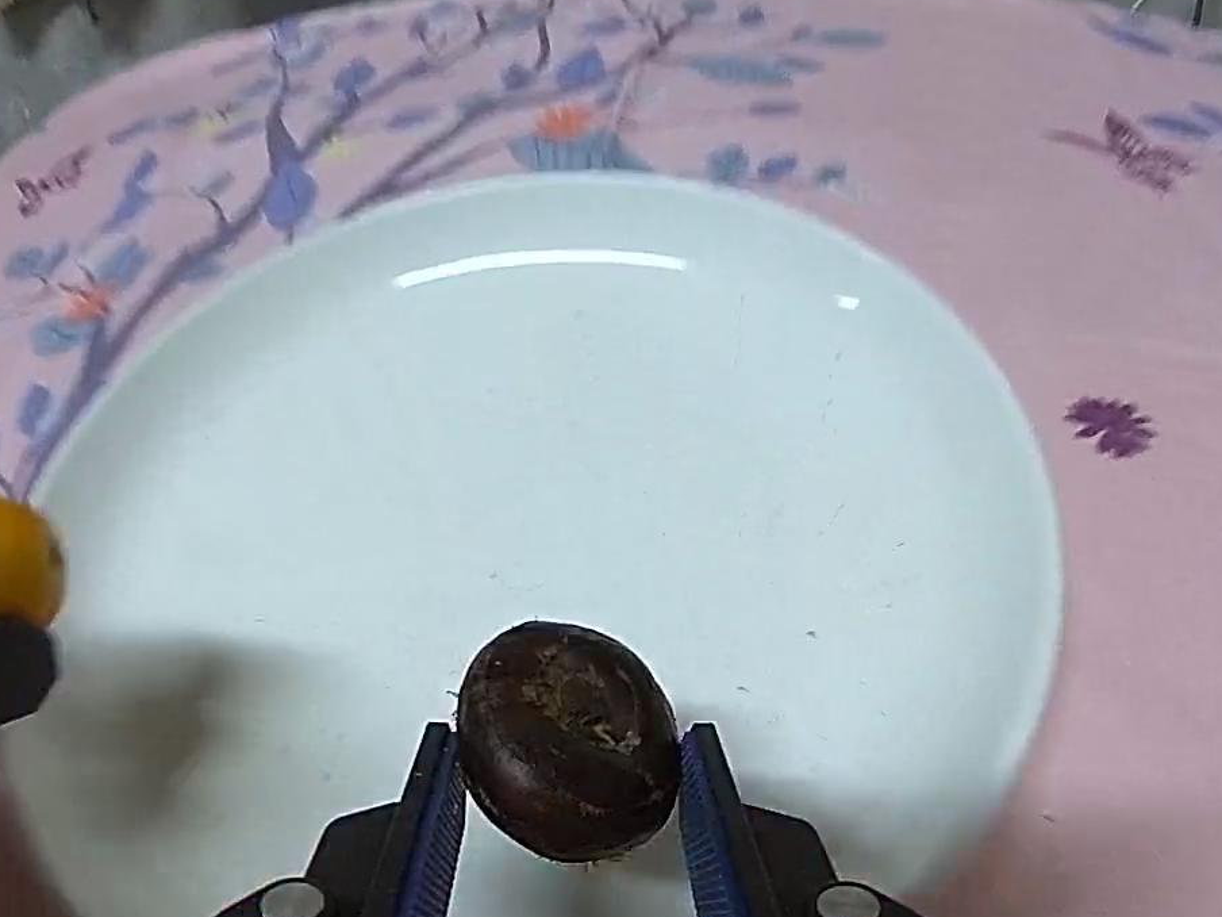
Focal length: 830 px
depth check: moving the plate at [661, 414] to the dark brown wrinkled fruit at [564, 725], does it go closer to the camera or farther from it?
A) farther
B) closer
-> B
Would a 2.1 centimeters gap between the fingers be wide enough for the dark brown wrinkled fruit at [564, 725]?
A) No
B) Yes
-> A
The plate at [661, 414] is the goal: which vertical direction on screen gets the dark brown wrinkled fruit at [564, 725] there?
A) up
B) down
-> A
